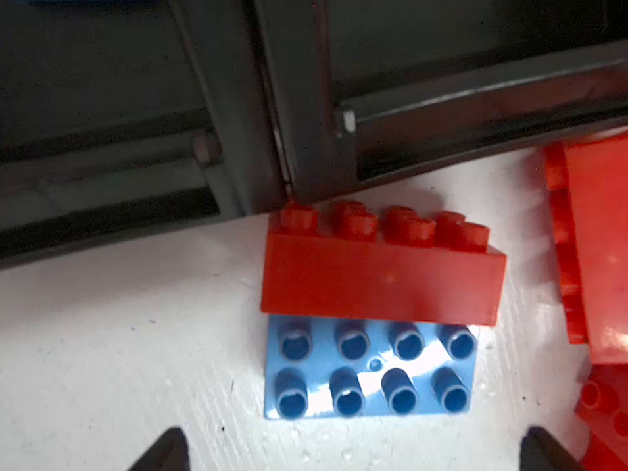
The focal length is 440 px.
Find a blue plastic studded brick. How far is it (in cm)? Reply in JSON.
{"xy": [344, 367], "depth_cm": 12.7}
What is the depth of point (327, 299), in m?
0.11
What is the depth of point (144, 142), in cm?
8.6
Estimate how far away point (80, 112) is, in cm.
12.0
